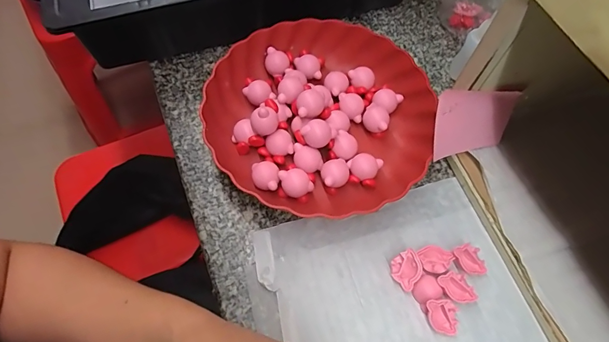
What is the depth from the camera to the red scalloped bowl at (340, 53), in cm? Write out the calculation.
Edge pixels: (200, 117), (436, 117)
True span across the line of sight ≈ 25.6 cm
Span in the image = 436 - 200 = 236 px
Focal length ≈ 380 px
Depth = focal length * true span / span in the image = 380 * 25.6 / 236 = 41.2 cm
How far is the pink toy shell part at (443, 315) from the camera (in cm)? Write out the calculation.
Edge pixels: (445, 298), (445, 334)
True span across the line of sight ≈ 3.3 cm
Span in the image = 334 - 298 = 36 px
Depth = focal length * true span / span in the image = 380 * 3.3 / 36 = 34.8 cm
